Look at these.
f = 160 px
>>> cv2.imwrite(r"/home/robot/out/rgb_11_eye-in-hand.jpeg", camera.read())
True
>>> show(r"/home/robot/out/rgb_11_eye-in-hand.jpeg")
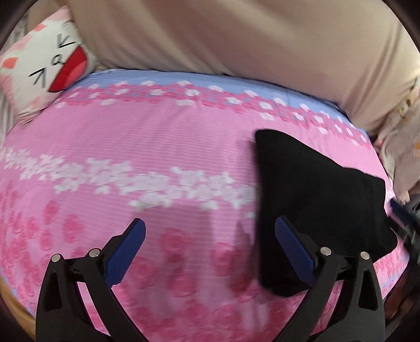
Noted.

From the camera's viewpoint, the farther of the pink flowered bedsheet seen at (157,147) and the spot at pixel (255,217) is the pink flowered bedsheet seen at (157,147).
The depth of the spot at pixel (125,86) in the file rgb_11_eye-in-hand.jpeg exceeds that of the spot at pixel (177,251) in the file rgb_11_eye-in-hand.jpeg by 208 millimetres.
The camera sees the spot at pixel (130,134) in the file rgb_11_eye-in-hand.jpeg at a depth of 250 millimetres.
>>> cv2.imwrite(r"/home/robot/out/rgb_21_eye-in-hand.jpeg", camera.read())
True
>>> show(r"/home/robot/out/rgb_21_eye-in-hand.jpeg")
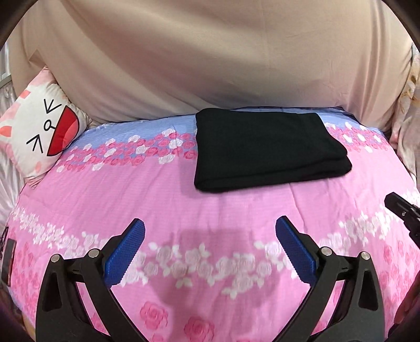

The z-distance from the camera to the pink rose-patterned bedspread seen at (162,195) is 266 millimetres.
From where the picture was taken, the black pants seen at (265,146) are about 266 millimetres away.
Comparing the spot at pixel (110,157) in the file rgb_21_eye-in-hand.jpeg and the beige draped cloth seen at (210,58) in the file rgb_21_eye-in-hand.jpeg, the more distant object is the spot at pixel (110,157) in the file rgb_21_eye-in-hand.jpeg.
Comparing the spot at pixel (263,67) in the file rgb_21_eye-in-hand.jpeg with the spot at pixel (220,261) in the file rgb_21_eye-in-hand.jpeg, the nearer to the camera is the spot at pixel (220,261) in the file rgb_21_eye-in-hand.jpeg.
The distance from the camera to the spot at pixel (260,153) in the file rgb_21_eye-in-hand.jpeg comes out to 257 millimetres.
